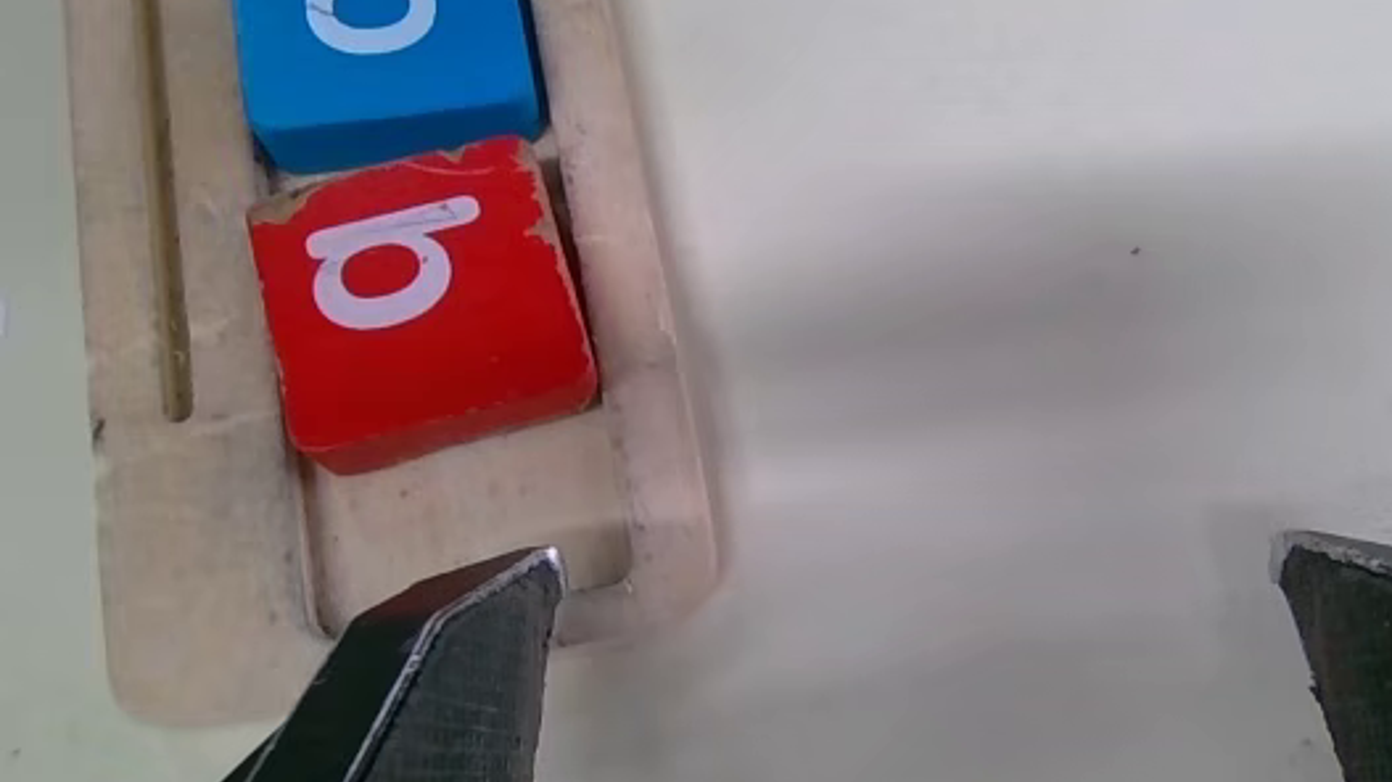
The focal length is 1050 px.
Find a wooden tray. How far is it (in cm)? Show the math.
Location: (244, 553)
Edges: (83, 298), (657, 261)
Size in pixels = √((657 - 83)² + (298 - 261)²) = 575 px
Actual size ≈ 6.5 cm
Depth = focal length × actual size / size in pixels = 1050 × 6.5 / 575 = 11.9 cm
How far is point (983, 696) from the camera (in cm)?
11.7
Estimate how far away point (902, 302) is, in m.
0.13
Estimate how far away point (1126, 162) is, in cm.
14.0
